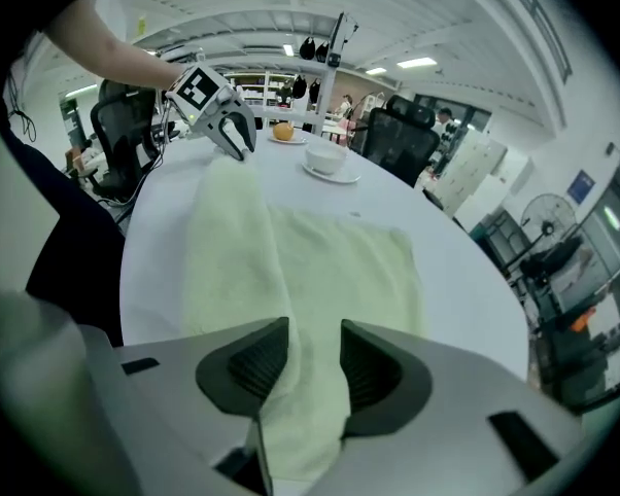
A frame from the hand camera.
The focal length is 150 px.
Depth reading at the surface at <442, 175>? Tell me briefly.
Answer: 2488 mm.
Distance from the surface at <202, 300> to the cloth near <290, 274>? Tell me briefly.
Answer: Just about 101 mm.
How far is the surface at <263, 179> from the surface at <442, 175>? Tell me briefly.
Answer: approx 3884 mm
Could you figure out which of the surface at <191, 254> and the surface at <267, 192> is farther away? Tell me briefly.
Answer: It would be the surface at <267, 192>.
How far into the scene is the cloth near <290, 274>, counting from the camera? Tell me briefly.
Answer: About 180 mm.
